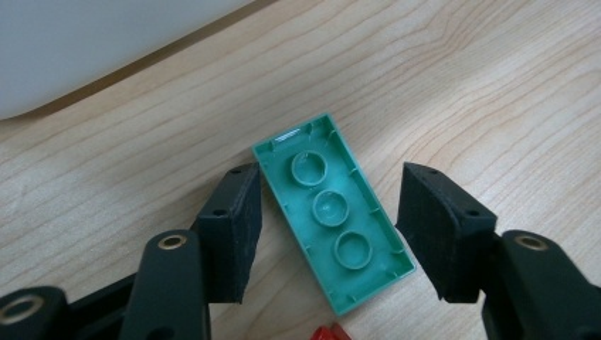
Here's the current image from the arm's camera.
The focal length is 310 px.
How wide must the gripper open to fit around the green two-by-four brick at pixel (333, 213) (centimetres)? 3.1 cm wide.
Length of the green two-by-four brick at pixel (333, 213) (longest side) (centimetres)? Best guess, 6.3 cm.
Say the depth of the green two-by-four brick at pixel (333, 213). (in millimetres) Its depth is about 110 mm.
